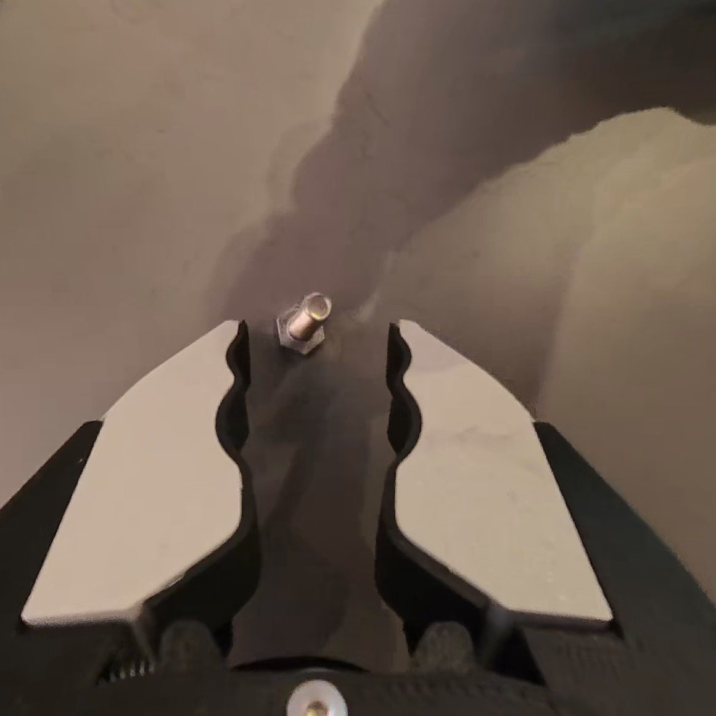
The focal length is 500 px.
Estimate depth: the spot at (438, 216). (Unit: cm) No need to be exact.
18 centimetres
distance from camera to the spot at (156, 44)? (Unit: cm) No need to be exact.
16 centimetres
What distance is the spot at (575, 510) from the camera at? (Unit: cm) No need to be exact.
8 centimetres
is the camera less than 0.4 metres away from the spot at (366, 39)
yep
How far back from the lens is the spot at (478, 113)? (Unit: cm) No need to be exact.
19 centimetres
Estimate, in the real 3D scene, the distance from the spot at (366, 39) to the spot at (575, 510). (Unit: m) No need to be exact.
0.18 metres
